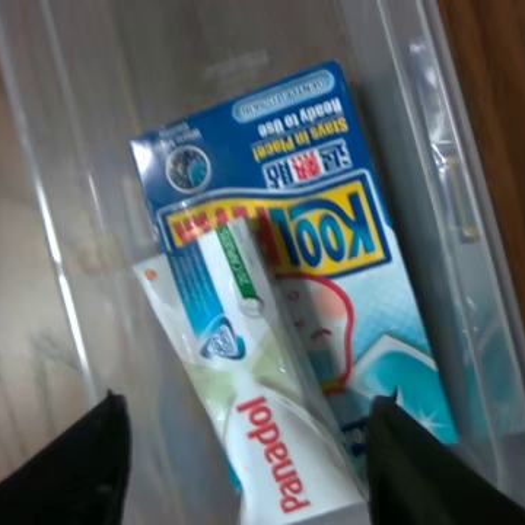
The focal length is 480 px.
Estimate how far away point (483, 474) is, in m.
0.229
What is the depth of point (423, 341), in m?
0.201
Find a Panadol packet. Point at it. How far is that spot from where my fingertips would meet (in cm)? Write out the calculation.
Where the fingertips would meet: pixel (247, 434), depth ≈ 9.5 cm
Panadol packet: pixel (204, 283), depth ≈ 18.5 cm
Ahead = object depth - fingertip depth = 18.5 - 9.5 = 9.0 cm
Right of the fingertips ≈ -1.7 cm
Down from the fingertips ≈ -2.6 cm
Distance = √(ahead² + right² + down²) = √(9.0² + (-1.7)² + (-2.6)²) = 9.5 cm
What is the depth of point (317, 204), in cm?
20.4
